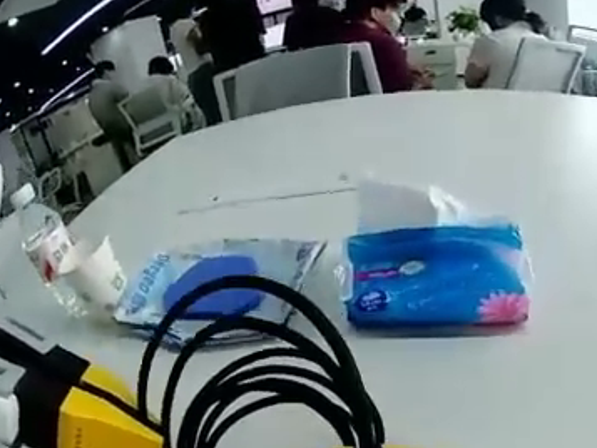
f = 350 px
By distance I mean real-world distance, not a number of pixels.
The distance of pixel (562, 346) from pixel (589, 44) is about 339.5cm.
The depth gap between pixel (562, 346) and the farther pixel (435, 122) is 45.6cm.
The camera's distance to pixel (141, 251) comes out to 48.8cm.
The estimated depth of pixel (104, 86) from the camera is 301.9cm.
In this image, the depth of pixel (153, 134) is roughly 298.8cm.
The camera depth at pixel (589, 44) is 202.0cm.
